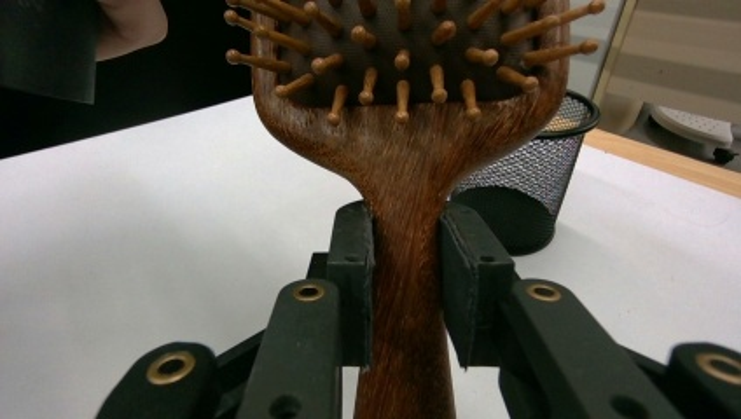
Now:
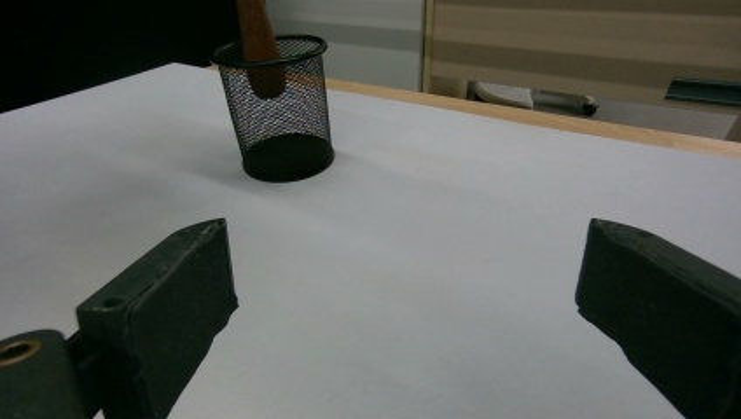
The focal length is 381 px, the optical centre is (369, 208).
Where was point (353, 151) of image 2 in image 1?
[575, 224]
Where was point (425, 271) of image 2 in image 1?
out of view
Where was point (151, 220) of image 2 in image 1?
hidden
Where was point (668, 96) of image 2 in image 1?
out of view
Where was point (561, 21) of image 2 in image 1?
out of view
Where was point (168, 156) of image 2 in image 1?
hidden
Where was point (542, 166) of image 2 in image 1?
out of view
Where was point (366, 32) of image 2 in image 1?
hidden
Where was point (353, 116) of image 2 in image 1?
hidden
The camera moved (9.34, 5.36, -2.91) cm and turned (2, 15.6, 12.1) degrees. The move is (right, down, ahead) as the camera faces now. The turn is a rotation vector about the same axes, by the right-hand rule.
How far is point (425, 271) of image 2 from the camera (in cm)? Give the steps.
Match in image 1: out of view, so can't triangulate
Depth ≈ 22.9 cm
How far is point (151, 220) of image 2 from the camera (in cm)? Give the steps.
Match in image 1: hidden, so can't triangulate
Depth ≈ 27.7 cm
